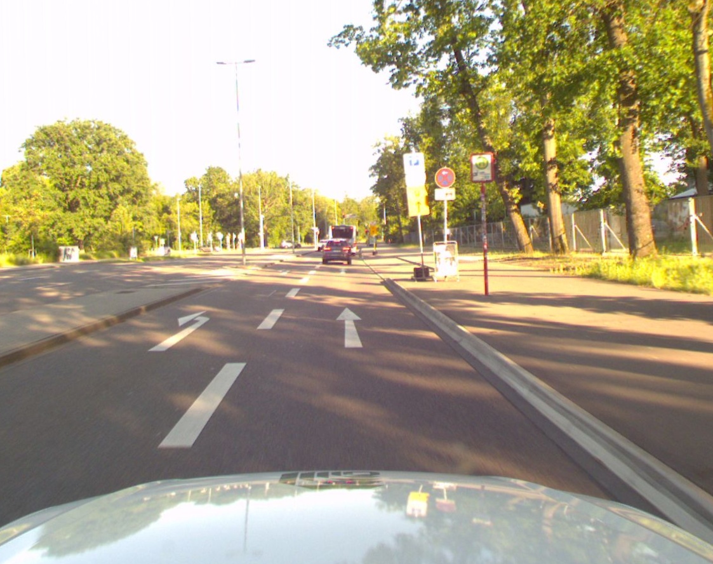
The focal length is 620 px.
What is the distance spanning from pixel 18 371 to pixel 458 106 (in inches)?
1059

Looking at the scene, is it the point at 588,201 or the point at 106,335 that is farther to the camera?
the point at 588,201

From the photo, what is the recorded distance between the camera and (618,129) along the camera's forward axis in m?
17.8

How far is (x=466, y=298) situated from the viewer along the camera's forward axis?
1267 centimetres

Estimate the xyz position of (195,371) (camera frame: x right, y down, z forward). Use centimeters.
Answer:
(-186, 100, 702)

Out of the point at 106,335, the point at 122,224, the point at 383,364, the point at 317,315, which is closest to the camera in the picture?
the point at 383,364

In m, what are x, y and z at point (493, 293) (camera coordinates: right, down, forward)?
(2.93, 0.20, 13.64)

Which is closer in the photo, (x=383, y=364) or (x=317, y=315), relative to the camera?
(x=383, y=364)

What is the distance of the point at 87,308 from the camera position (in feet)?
40.4

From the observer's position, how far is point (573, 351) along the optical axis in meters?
6.98

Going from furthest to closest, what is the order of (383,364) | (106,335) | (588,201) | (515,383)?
(588,201) → (106,335) → (383,364) → (515,383)

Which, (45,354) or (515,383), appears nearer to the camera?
(515,383)

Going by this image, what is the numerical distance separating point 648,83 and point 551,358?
1359 centimetres

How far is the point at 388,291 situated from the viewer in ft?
56.2

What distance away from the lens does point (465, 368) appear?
704 centimetres

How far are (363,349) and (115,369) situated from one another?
3158 millimetres

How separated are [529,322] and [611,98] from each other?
10253mm

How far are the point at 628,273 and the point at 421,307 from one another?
18.8 feet

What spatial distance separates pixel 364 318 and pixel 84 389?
19.6 feet

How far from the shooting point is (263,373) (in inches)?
270

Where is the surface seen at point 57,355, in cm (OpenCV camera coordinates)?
(-393, 95, 791)

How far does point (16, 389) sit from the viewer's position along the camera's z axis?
6.18m

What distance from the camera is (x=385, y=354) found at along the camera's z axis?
787cm
